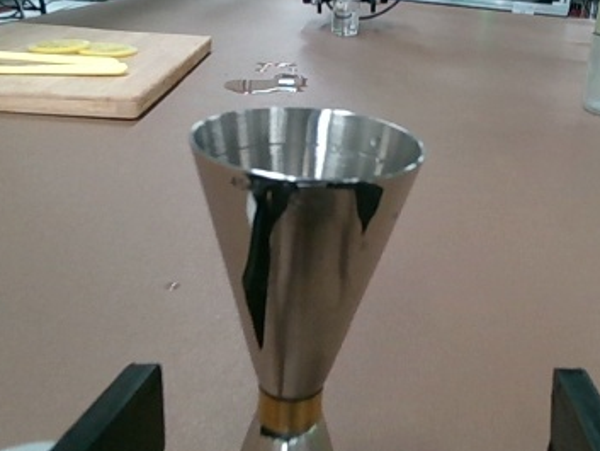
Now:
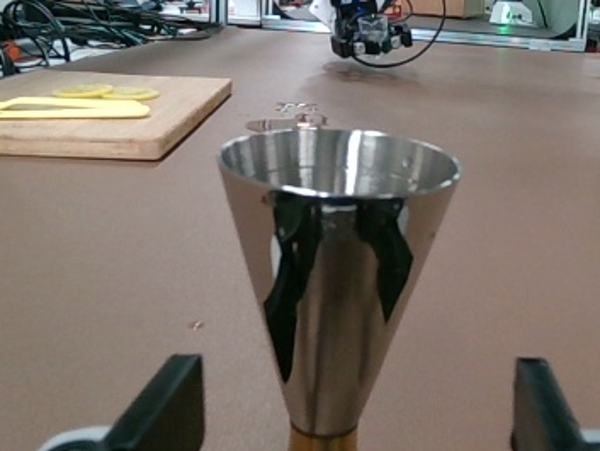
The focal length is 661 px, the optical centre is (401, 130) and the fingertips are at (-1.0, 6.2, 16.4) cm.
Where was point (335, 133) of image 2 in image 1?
[306, 111]
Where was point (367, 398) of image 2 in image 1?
[332, 364]
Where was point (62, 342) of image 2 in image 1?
[39, 301]
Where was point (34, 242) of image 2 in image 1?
[11, 200]
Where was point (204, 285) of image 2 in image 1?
[181, 246]
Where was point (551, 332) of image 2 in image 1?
[522, 299]
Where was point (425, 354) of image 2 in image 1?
[396, 319]
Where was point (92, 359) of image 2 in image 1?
[69, 318]
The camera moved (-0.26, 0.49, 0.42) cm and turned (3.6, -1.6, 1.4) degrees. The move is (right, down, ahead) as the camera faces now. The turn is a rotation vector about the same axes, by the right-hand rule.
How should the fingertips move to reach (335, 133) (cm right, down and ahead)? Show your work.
Same point in image 1: (306, 111)
Lens distortion: small
Without the rotation = (306, 111) rotated by (-3.6, 1.6, -1.4) degrees = (325, 155)
Shift in y = 155 - 133 = 22 px
Pixels from centre = 155 - 130 = 25 px
Depth = (focal length * move down - pixels from centre * move ahead) / shift = (661 * 0.49 - 25 * 0.42) / 22 = (323.89 - 10.5) / 22 = 313.39 / 22 = 14.2 cm
Right of the camera = (x - centre x) * depth / focal length = (335 - 401) * 14.2 / 661 = -1.4 cm
Down from the camera = (y - centre y) * depth / focal length = (133 - 130) * 14.2 / 661 = 0.1 cm
Offset = (right, down, depth) - fingertips = (-1.4, 0.1, 14.2) - (-1.0, 6.2, 16.4) = (-0.4, -6.1, -2.2) cm
Between the fingers? no
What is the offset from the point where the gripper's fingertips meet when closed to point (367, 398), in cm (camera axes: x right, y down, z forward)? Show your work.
Same point in image 1: (332, 364)
Lens distortion: small
Without the rotation = (332, 364) rotated by (-3.6, 1.6, -1.4) degrees = (356, 413)
Shift in y = 413 - 398 = 15 px
Pixels from centre = 413 - 130 = 283 px
Depth = (focal length * move down - pixels from centre * move ahead) / shift = (661 * 0.49 - 283 * 0.42) / 15 = (323.89 - 118.86) / 15 = 205.03 / 15 = 13.7 cm
Right of the camera = (x - centre x) * depth / focal length = (367 - 401) * 13.7 / 661 = -0.7 cm
Down from the camera = (y - centre y) * depth / focal length = (398 - 130) * 13.7 / 661 = 5.6 cm
Offset = (right, down, depth) - fingertips = (-0.7, 5.6, 13.7) - (-1.0, 6.2, 16.4) = (0.3, -0.6, -2.7) cm
Between the fingers? maybe
